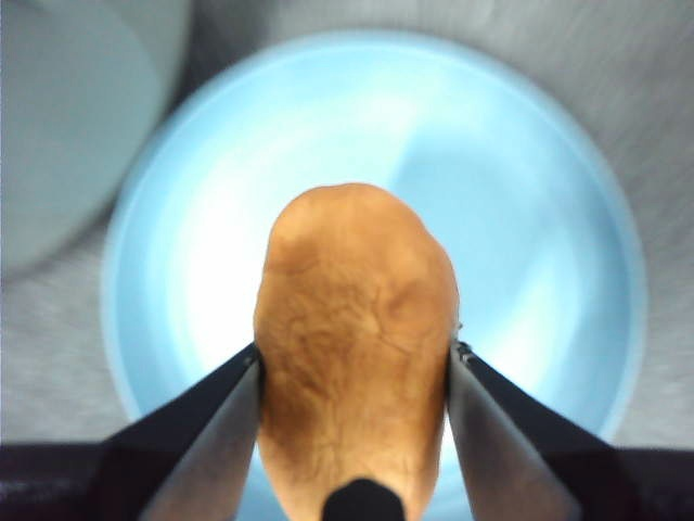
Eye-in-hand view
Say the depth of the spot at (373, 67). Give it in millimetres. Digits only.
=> 188
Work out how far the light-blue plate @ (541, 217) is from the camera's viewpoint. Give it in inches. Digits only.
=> 7.6
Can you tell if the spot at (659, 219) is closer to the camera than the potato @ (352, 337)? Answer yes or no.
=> no
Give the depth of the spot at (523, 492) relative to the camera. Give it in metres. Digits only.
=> 0.085
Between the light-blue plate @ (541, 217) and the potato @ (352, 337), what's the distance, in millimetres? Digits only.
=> 119
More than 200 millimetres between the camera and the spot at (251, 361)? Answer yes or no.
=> no
